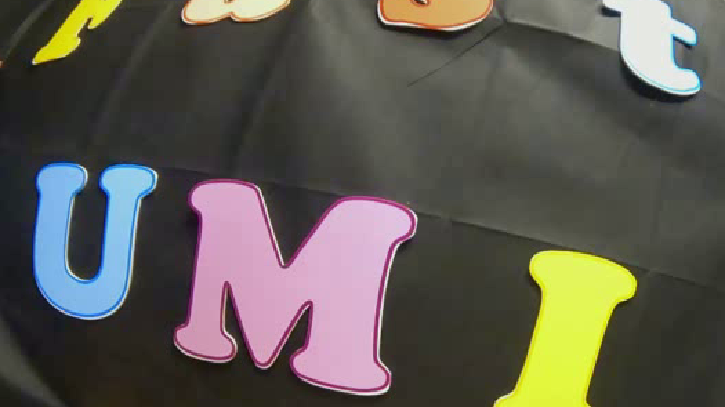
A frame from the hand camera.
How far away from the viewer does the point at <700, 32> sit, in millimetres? 594
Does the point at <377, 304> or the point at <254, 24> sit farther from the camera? point at <254, 24>
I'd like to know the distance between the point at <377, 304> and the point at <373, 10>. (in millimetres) 548
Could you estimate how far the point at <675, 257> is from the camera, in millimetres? 511
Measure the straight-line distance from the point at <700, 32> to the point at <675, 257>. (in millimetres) 508
